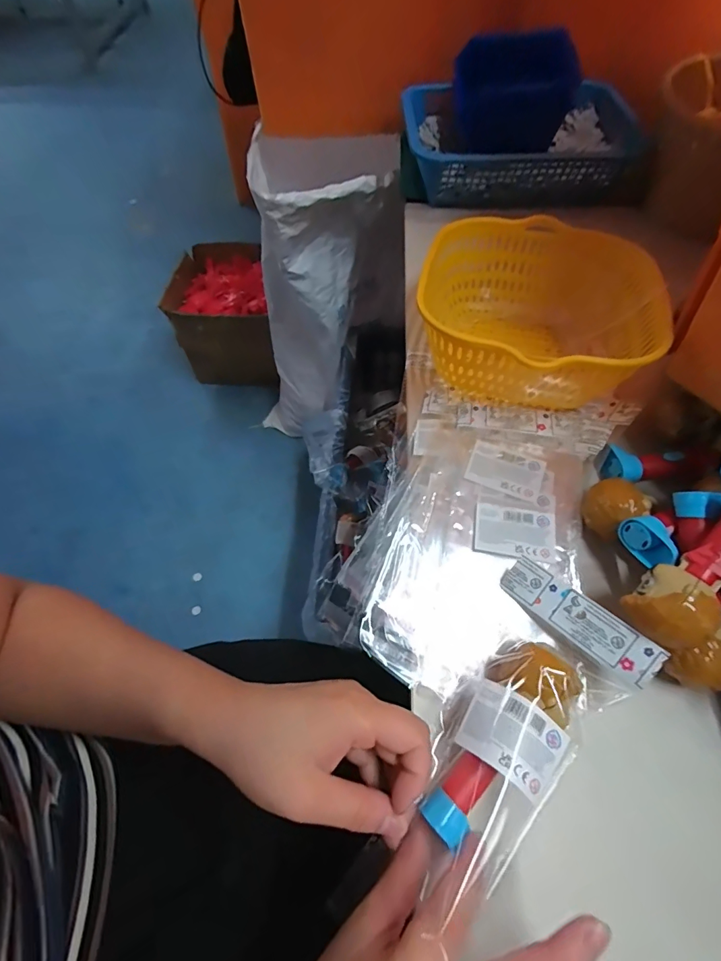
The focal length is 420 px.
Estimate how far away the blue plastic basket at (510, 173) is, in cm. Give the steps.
Edge pixels: (407, 145), (648, 140)
True size ≈ 31.4 cm
Size in the image = √((648 − 407)² + (145 − 140)²) = 241 px
Distance = focal length × true size / size in the image = 420 × 31.4 / 241 = 54.7 cm
